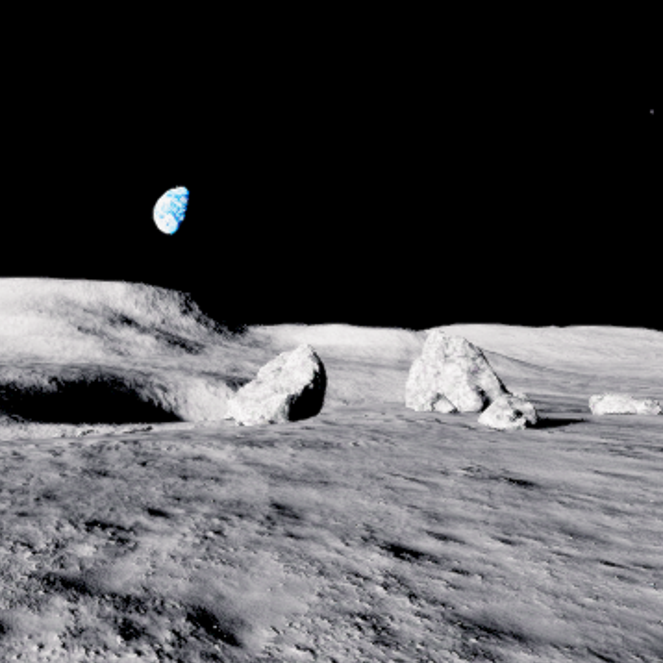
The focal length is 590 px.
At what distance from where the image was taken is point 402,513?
10.3 m

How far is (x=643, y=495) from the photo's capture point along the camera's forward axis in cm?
1260

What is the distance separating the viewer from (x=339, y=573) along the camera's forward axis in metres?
7.22

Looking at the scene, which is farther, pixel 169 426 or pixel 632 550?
pixel 169 426

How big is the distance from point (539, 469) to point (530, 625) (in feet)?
30.1

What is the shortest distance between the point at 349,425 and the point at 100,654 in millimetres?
21024

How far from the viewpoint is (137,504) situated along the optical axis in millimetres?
9888

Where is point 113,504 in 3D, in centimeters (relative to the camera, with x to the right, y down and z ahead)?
(-365, 282, 980)

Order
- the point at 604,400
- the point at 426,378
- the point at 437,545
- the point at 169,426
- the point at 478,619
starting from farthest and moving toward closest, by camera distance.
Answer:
the point at 169,426
the point at 426,378
the point at 604,400
the point at 437,545
the point at 478,619

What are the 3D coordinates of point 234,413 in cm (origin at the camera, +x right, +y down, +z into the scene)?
(-714, 561, 4188)

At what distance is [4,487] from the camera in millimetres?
10694

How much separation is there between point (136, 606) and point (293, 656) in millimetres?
1718

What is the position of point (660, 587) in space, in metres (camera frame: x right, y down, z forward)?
(3.35, 2.64, 7.55)

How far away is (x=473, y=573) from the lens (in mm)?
7557

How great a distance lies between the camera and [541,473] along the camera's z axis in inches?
574

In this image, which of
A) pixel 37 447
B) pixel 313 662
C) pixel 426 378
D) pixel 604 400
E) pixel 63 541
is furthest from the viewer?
pixel 426 378

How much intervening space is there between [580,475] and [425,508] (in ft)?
17.4

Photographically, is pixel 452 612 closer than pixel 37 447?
Yes

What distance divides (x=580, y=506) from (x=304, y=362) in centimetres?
3333

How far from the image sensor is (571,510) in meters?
11.1

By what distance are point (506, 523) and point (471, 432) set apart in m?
13.4

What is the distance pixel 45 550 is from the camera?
7.30 metres

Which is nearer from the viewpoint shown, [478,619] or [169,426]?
[478,619]
